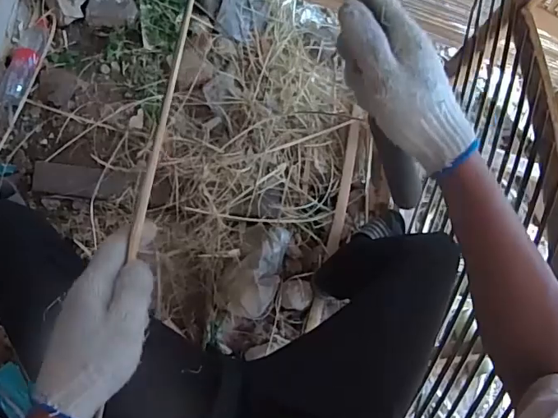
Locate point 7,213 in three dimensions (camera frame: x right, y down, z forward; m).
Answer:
(-0.524, 0.016, 0.883)

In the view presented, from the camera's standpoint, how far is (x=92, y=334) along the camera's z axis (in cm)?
32.8

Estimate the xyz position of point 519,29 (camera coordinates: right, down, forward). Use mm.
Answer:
(466, -312, 828)

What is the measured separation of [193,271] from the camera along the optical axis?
1009mm

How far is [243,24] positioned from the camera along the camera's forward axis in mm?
1253

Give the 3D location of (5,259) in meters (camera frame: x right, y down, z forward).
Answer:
(-0.522, 0.107, 0.873)

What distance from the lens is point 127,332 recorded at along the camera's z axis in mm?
338

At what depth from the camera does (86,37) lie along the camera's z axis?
3.470ft

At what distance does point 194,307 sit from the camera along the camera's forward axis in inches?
39.57

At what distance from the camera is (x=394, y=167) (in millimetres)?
468

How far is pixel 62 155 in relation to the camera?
0.967 meters

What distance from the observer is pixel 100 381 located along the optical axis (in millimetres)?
324
